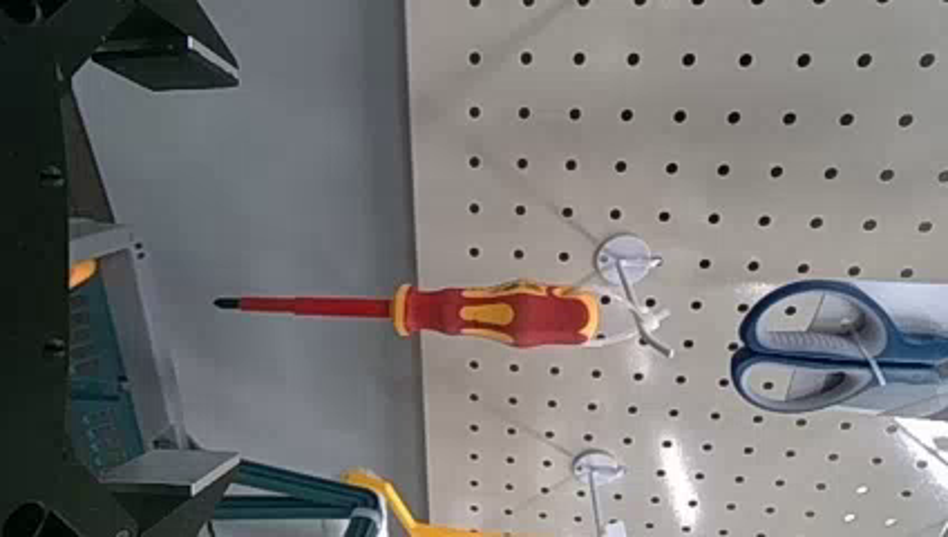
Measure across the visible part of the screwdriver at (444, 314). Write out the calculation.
True size ≈ 15.5 cm
Edge pixels: (294, 314), (598, 314)
Size in pixels = 598 − 294 = 304 px
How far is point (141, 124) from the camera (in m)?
0.347
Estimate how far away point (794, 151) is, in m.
0.268
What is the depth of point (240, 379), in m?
0.434
